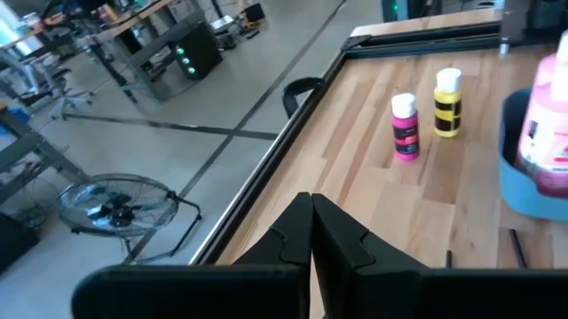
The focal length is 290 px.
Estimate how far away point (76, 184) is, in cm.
131.0
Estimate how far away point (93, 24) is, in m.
2.613
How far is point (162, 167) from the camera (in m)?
2.225
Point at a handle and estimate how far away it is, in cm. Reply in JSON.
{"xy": [304, 84], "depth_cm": 60.7}
